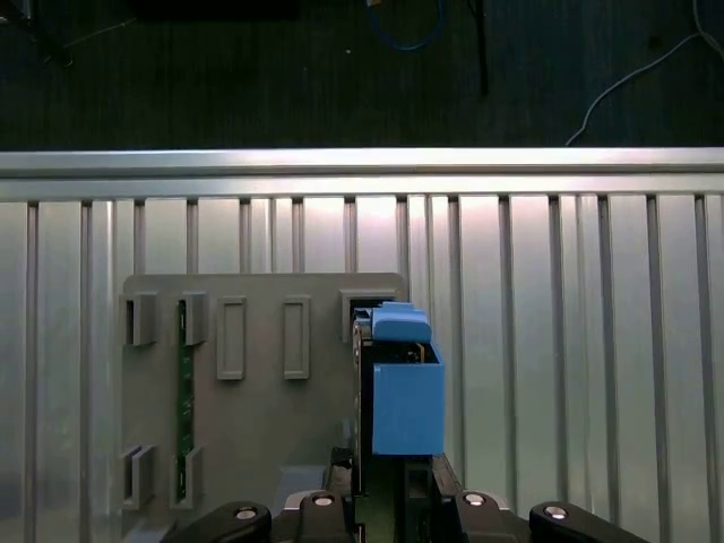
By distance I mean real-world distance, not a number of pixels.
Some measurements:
distance the spot at pixel 639,234 to the spot at pixel 472,324 = 6.0 in
camera-nearest of the spot at pixel 532,70 and the spot at pixel 183,273 = the spot at pixel 183,273
the spot at pixel 67,343 depth estimate = 12.9 in
the spot at pixel 639,234 camera depth = 13.8 in
camera-to-spot at pixel 639,53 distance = 48.3 in
viewer distance to the spot at pixel 600,166 = 13.8 in
